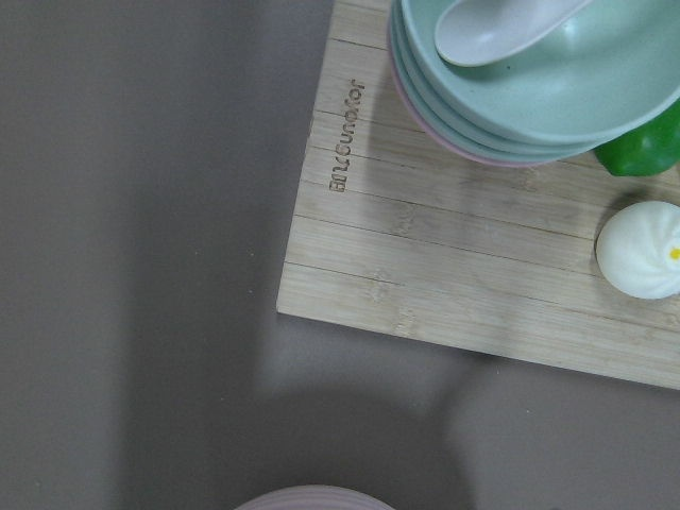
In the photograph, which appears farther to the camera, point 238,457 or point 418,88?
point 238,457

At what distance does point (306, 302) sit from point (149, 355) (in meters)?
0.116

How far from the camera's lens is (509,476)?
341 millimetres

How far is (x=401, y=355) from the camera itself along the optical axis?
0.335 metres

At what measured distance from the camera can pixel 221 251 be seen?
33.0 centimetres

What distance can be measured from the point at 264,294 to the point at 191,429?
10.7 centimetres

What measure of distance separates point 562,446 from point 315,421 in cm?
17.2

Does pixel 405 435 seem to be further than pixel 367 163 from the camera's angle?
Yes

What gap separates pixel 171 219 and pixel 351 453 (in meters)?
0.201

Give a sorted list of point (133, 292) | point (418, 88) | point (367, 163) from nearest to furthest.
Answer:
point (418, 88)
point (367, 163)
point (133, 292)

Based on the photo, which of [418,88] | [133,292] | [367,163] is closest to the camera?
[418,88]

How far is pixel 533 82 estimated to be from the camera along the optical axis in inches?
9.90

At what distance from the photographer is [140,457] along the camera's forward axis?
341 mm

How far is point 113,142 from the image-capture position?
1.065 feet

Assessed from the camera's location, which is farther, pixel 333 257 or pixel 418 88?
pixel 333 257

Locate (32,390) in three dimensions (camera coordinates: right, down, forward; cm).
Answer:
(-21.3, 9.4, 33.7)

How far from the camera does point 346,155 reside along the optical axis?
1.020 ft

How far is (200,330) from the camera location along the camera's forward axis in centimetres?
33.4

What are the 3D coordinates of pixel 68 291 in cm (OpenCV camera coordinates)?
(-18.4, 2.6, 33.2)

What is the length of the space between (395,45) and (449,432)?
25.2cm

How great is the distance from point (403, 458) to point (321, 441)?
0.058 m

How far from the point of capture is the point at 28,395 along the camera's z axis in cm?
33.8

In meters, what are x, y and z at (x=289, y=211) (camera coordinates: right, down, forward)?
(-0.035, -0.028, 0.328)
